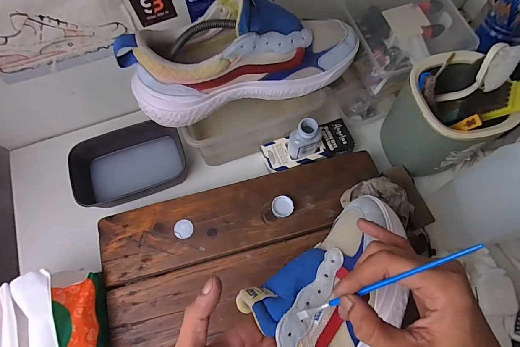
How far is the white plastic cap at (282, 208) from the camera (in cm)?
44.6
